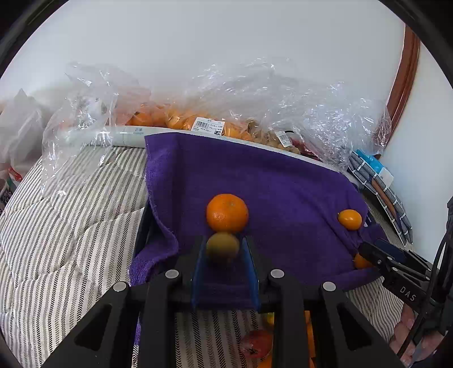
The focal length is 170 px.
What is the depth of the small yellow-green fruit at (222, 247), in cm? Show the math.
Real span ~ 2.1 cm
Endpoints: (222, 231), (222, 258)
Span in pixels = 258 - 231 = 27 px
Distance from the camera = focal length * real span / span in pixels = 170 * 2.1 / 27 = 13.2 cm
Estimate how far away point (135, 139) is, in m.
0.232
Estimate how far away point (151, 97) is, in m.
0.308
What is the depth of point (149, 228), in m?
0.121
